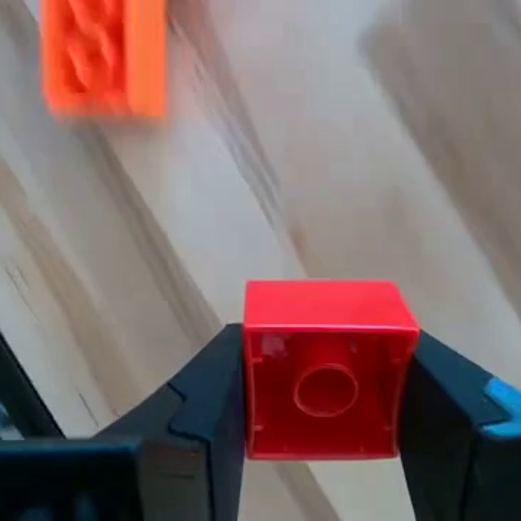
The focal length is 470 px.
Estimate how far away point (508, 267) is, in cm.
13.7
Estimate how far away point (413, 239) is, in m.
0.143
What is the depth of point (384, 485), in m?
0.162
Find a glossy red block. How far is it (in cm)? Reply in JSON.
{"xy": [326, 368], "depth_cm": 8.5}
